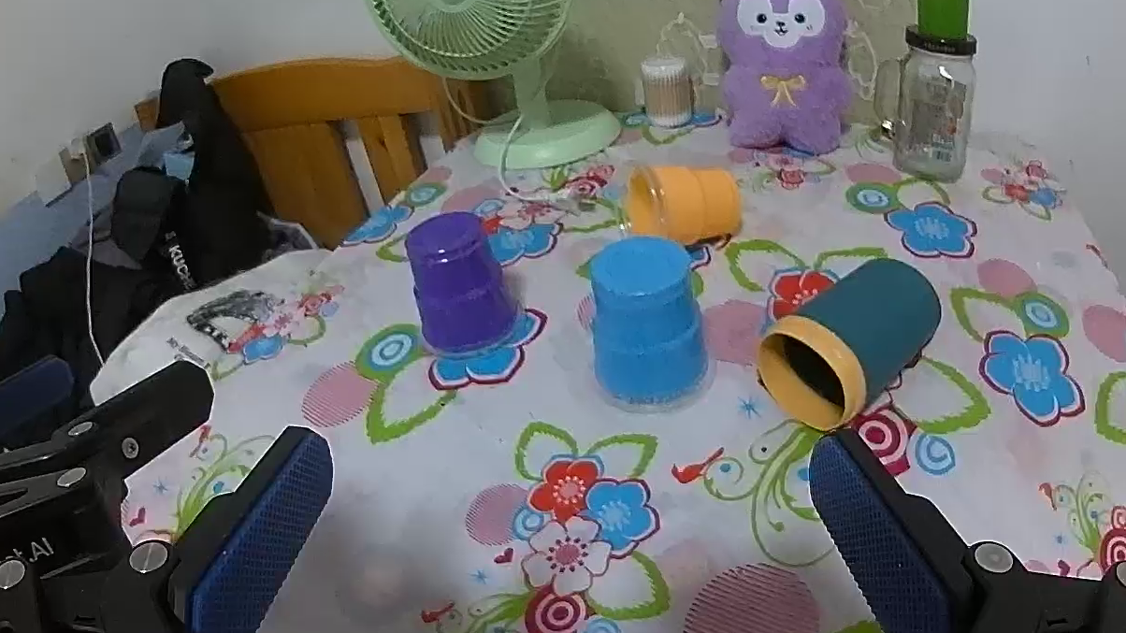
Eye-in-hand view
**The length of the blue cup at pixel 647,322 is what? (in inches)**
About 3.7 inches.

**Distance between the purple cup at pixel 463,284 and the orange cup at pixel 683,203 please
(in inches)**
About 6.4 inches.

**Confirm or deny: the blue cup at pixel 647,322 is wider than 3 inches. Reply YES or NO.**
NO.

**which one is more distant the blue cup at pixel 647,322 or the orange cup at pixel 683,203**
The orange cup.

